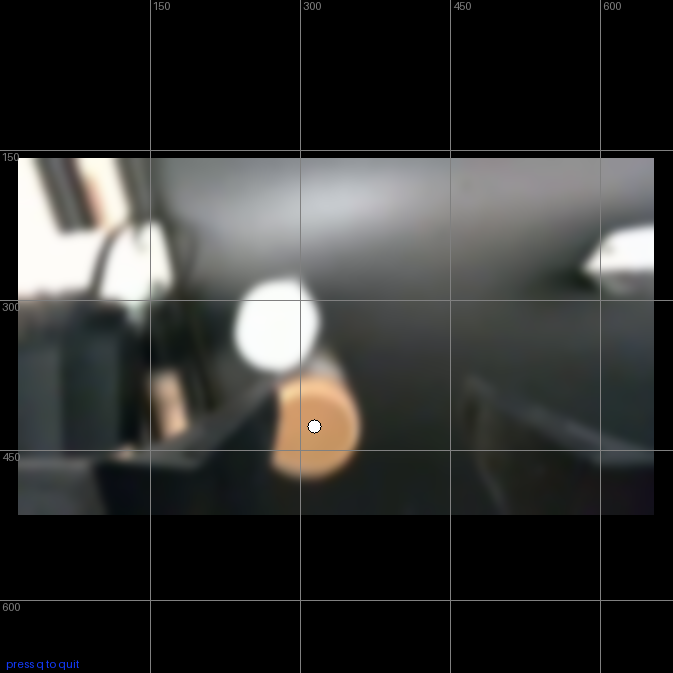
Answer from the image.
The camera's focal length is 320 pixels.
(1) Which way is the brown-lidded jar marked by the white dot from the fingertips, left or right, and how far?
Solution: 1.0 inches left.
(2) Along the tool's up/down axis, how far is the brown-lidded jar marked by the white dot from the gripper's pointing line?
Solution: 2.2 inches down.
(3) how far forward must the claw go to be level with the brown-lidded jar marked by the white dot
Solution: 2.5 inches.
